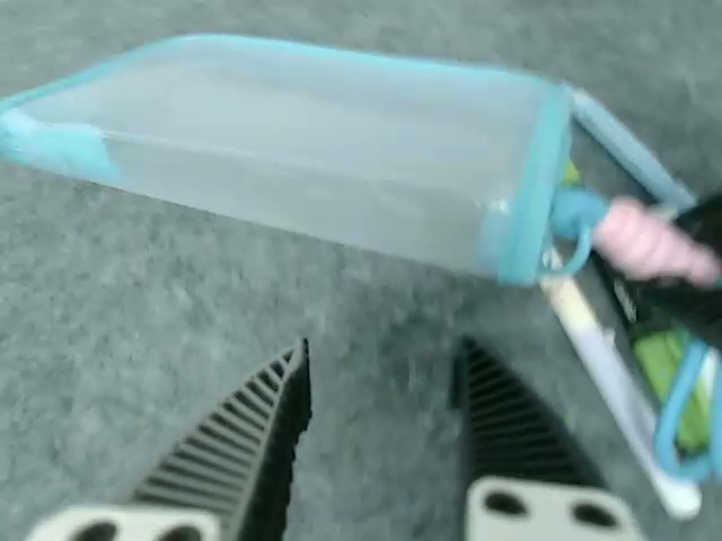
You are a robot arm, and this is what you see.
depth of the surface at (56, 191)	25.9 centimetres
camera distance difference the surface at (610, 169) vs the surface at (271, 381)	12.2 centimetres
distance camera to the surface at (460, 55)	26.5 centimetres
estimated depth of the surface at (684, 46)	25.2 centimetres
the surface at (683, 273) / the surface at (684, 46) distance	18.6 centimetres
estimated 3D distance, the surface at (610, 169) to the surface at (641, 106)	3.9 centimetres
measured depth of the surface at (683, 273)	12.8 centimetres
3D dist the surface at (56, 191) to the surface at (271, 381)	21.2 centimetres
